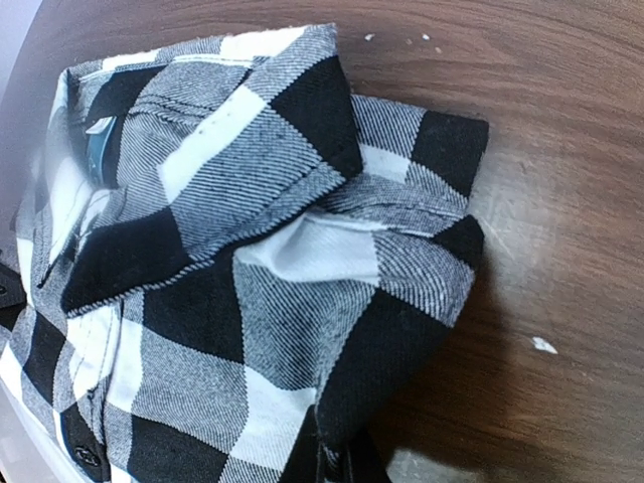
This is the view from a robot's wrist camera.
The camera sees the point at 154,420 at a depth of 9.9 centimeters.
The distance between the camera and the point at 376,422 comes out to 10.7 centimeters.
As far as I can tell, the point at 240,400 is 9.4 centimeters from the camera.
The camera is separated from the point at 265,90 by 8.7 centimeters.
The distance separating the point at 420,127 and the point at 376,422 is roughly 9.8 centimeters.
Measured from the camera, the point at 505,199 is 9.5 centimeters away.
